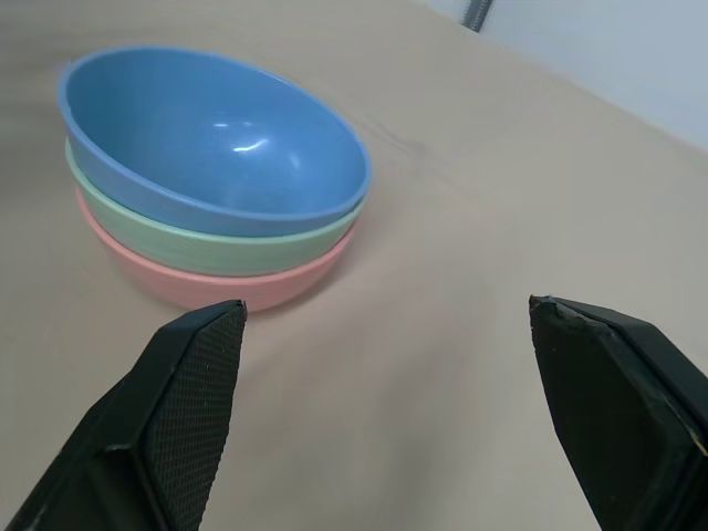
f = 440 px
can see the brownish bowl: No.
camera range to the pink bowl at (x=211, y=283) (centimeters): 18.7
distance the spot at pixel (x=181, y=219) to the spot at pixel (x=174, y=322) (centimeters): 9.6
